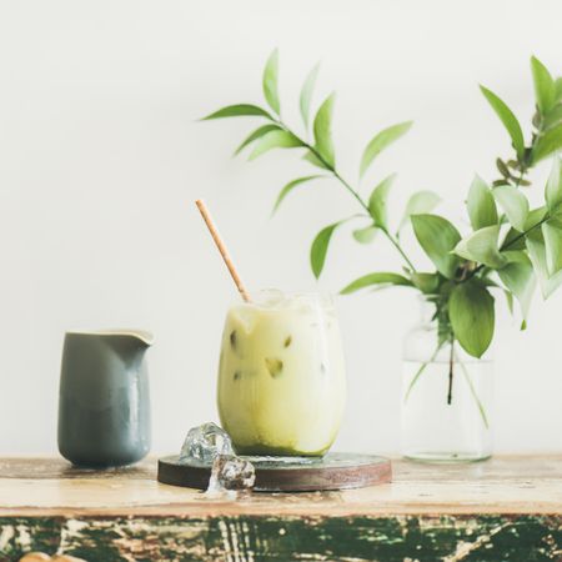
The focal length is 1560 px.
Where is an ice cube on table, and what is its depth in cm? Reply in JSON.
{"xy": [205, 445], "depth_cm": 111.6}
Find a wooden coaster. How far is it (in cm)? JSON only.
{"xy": [290, 473], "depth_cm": 105.0}
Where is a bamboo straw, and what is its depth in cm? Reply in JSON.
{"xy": [222, 249], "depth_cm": 113.8}
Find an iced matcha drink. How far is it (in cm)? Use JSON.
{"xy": [281, 375], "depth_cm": 110.2}
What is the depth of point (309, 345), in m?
1.11
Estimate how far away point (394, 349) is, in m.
1.36
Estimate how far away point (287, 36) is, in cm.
136.8
